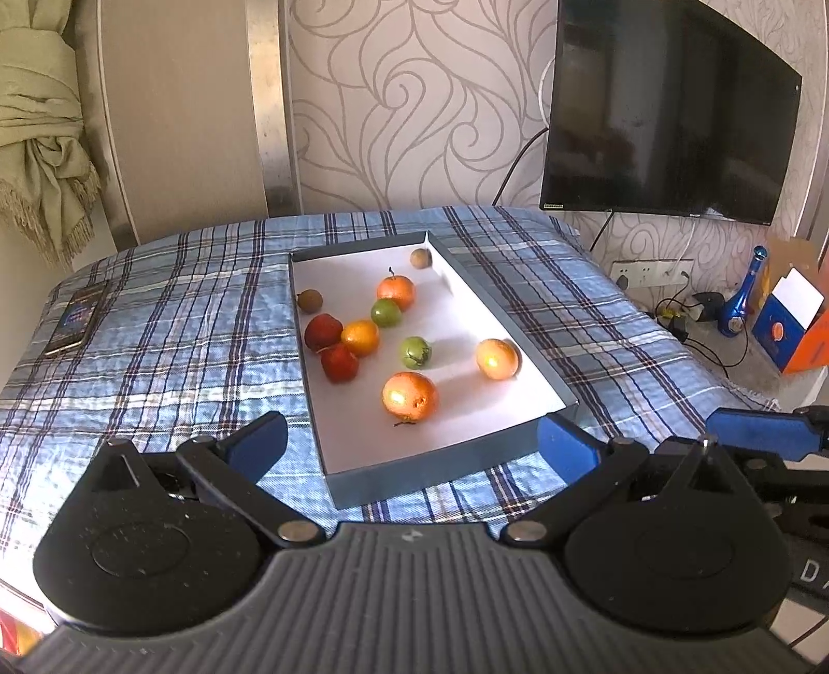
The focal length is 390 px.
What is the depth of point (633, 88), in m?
0.540
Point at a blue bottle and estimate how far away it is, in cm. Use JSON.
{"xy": [739, 306], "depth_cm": 87.5}
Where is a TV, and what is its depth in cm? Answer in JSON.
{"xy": [669, 109], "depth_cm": 57.2}
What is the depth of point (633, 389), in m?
0.299
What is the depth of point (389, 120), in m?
0.617
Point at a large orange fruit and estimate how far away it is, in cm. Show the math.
Position in the image: (410, 397)
Opposite edges: (386, 381), (434, 411)
Span in pixels = √((434 - 386)² + (411 - 381)²) = 57 px
True span ≈ 3.9 cm
Depth = focal length × true span / span in pixels = 390 × 3.9 / 57 = 26.7 cm
